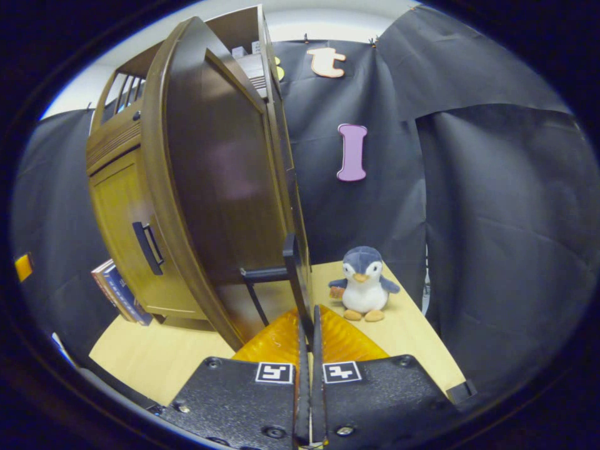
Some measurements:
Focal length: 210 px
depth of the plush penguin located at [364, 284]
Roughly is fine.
About 19 in
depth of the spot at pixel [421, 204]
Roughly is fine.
About 36 in
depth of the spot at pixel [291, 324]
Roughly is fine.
About 4 in
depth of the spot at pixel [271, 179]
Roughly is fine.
About 14 in
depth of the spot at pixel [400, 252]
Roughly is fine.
About 40 in
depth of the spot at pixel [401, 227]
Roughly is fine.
About 38 in
